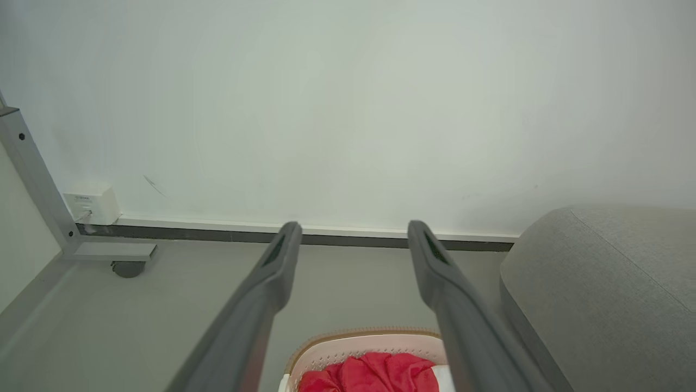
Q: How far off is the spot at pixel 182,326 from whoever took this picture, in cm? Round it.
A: 55 cm
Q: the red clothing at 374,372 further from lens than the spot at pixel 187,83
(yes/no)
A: no
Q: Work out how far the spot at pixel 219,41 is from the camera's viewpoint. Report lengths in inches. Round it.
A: 20 in
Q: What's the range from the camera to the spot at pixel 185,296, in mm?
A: 611 mm
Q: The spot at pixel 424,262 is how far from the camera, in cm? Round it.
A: 9 cm
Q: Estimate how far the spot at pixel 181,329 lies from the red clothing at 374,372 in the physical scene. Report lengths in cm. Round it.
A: 41 cm
